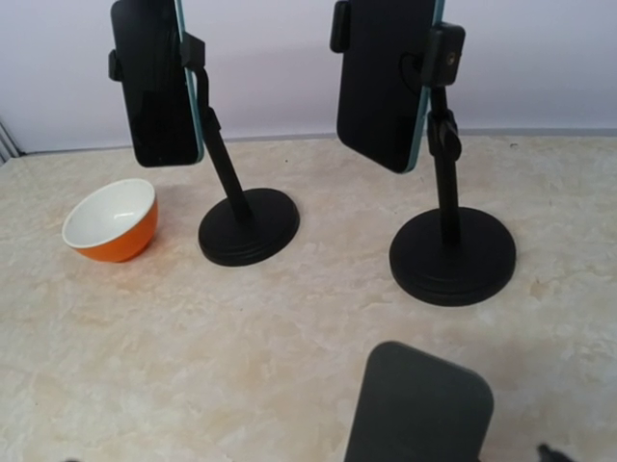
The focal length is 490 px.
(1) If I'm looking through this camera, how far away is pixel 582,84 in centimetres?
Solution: The camera is 51.7 centimetres from pixel 582,84.
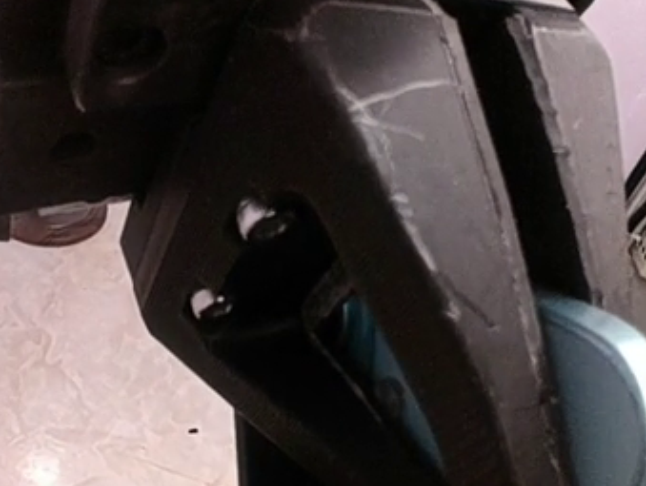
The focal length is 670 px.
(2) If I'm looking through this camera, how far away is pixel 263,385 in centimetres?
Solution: The camera is 9.3 centimetres from pixel 263,385.
